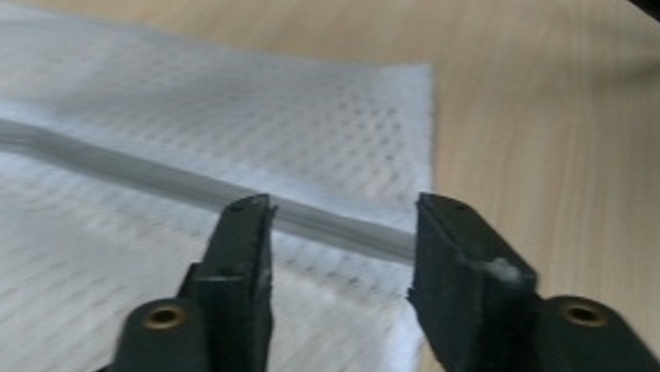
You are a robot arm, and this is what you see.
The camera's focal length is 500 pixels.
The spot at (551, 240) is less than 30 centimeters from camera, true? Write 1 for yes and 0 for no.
1

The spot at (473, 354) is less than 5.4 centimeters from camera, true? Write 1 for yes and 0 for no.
0

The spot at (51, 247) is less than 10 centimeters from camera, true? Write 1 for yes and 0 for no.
0

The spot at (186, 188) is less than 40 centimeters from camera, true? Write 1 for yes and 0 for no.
1

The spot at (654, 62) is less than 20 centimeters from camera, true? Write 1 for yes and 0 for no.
0

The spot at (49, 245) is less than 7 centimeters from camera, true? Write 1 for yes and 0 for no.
0

